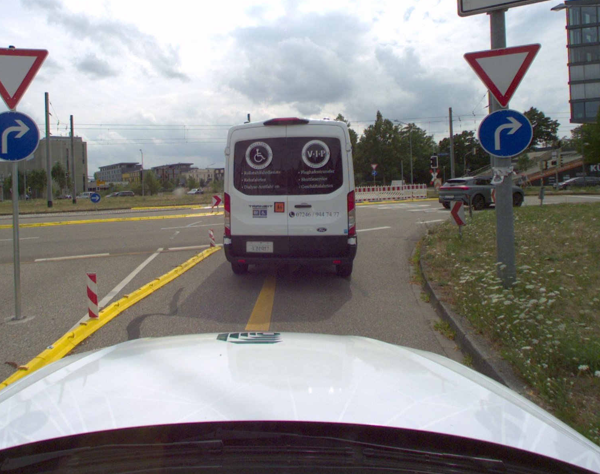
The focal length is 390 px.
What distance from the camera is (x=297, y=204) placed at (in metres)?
5.56

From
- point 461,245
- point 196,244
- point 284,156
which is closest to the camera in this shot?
point 284,156

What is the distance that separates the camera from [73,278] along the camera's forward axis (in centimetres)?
622

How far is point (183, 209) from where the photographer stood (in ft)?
72.5

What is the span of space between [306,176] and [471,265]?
2944 mm

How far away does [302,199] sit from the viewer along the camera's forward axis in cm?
553

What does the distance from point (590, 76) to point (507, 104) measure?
252ft

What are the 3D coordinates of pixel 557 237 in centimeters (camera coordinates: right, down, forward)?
(532, -7, 919)

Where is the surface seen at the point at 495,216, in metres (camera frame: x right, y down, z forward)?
(6.33, -0.78, 13.99)

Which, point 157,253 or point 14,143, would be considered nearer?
point 14,143

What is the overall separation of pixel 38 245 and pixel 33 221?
8843 millimetres

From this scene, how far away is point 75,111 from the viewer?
172 inches

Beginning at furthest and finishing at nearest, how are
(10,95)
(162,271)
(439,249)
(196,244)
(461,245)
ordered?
(196,244) → (461,245) → (439,249) → (162,271) → (10,95)

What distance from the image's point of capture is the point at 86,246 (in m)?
9.60

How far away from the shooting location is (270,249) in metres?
5.59

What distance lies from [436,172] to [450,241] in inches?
1050

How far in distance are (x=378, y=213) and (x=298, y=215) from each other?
12.9 m

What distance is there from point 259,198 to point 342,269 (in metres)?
1.56

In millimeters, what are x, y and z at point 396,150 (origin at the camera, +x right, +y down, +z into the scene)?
(14475, -13443, 62028)

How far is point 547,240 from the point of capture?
8.89 meters

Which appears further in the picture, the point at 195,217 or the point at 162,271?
the point at 195,217

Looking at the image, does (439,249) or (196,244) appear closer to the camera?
(439,249)

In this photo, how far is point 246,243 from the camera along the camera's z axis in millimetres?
5719
